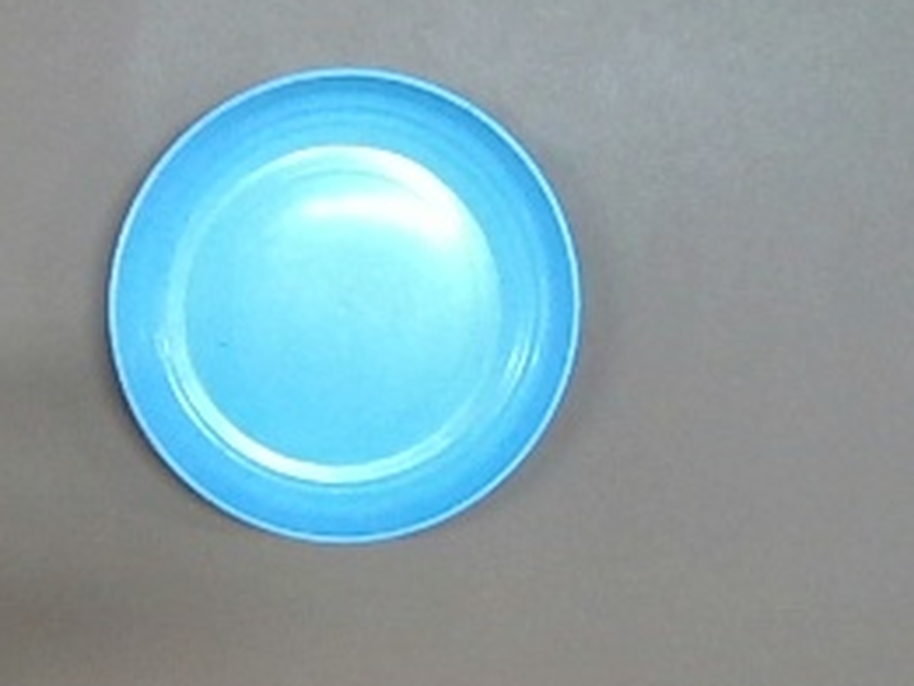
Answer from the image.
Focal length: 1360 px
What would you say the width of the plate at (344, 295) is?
around 197 millimetres
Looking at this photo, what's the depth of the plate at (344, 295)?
around 579 millimetres
